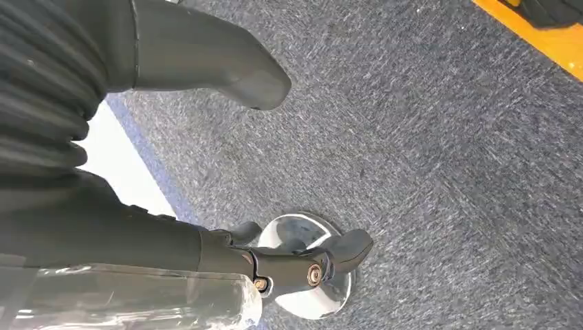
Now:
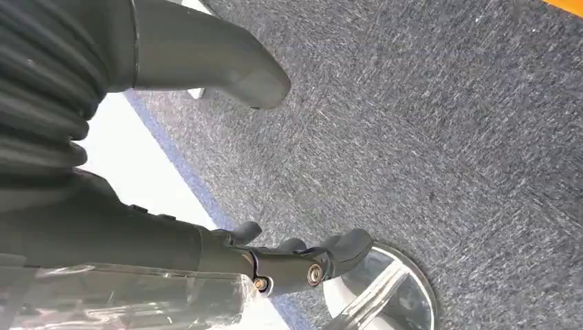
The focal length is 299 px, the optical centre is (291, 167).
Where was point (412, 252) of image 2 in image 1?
[339, 224]
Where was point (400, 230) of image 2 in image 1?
[331, 203]
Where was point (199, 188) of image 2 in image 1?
[144, 149]
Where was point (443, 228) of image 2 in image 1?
[368, 203]
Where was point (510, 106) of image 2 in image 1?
[436, 95]
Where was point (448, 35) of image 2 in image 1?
[392, 21]
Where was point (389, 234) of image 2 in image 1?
[321, 206]
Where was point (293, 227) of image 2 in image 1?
[234, 194]
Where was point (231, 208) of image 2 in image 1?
[175, 172]
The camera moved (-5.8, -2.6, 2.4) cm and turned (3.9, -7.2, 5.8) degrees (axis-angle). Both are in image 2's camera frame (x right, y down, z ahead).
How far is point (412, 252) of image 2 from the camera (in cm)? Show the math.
In image 1: (339, 224)
Lens distortion: small
Without the rotation = (339, 224) rotated by (-3.9, 7.2, -5.8) degrees = (386, 240)
Shift in x = 386 - 412 = -26 px
Pixels from centre = 386 - 291 = 95 px
Depth = (focal length * move right - pixels from centre * move ahead) / shift = (299 * (-5.8) - 95 * 2.4) / (-26) = (-1734.2 - 228) / (-26) = -1962.2 / (-26) = 75.5 cm
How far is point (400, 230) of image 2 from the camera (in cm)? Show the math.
In image 1: (331, 203)
Lens distortion: small
Without the rotation = (331, 203) rotated by (-3.9, 7.2, -5.8) degrees = (375, 219)
Shift in x = 375 - 400 = -25 px
Pixels from centre = 375 - 291 = 84 px
Depth = (focal length * move right - pixels from centre * move ahead) / shift = (299 * (-5.8) - 84 * 2.4) / (-25) = (-1734.2 - 201.6) / (-25) = -1935.8 / (-25) = 77.4 cm
